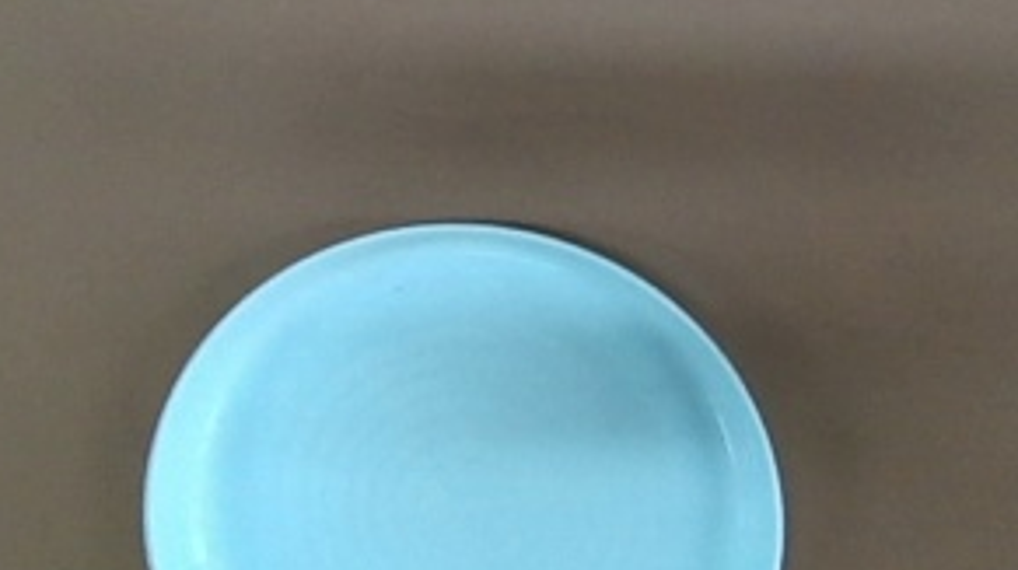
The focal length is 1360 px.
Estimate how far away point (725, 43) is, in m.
0.379
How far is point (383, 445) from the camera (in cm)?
39.8
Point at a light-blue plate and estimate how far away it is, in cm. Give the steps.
Location: (463, 484)
Opposite edges: (145, 521), (781, 521)
Size in the image = 781 - 145 = 636 px
Actual size ~ 18.3 cm
Depth = focal length * actual size / size in the image = 1360 * 18.3 / 636 = 39.1 cm
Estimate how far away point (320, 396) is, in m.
0.394
